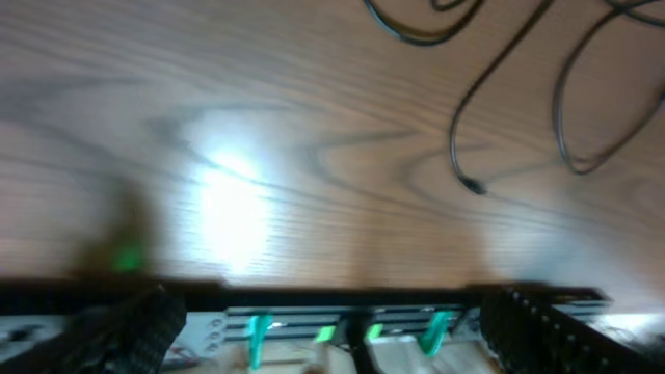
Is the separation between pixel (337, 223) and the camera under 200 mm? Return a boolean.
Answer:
false
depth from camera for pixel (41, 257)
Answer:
278 mm
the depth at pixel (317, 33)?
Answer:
242 mm
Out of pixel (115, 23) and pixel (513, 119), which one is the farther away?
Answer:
pixel (513, 119)
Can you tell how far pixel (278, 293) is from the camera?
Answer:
368 mm
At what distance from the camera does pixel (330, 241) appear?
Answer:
349 mm
